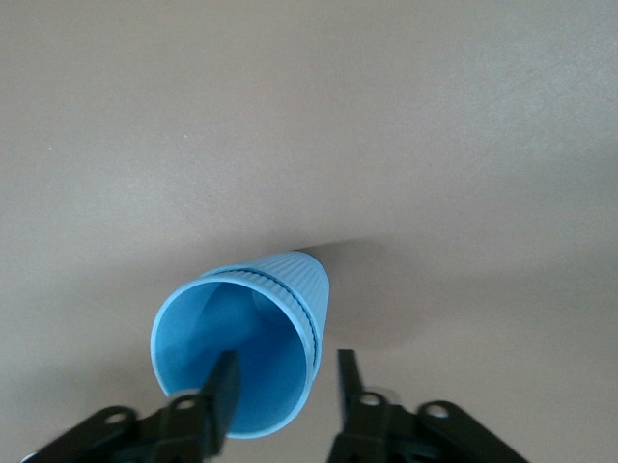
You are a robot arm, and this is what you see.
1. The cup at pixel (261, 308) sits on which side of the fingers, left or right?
left
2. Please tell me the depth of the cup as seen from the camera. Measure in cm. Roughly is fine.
27cm
